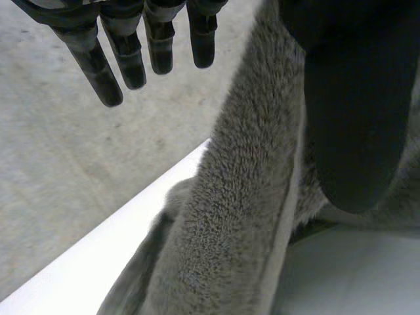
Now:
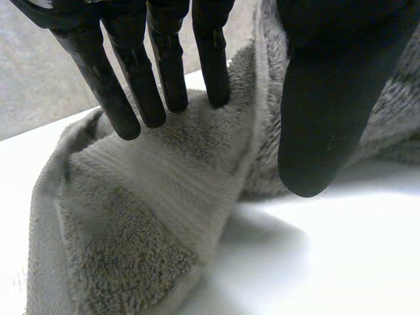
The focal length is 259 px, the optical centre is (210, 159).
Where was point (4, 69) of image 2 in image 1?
[16, 208]
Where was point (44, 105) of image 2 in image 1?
[60, 231]
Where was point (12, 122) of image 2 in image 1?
[31, 260]
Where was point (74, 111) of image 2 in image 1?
[91, 226]
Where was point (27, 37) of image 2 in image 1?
[34, 170]
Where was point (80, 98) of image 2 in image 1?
[94, 211]
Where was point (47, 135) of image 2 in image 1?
[71, 264]
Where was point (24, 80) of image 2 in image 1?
[37, 212]
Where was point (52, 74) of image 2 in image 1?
[63, 197]
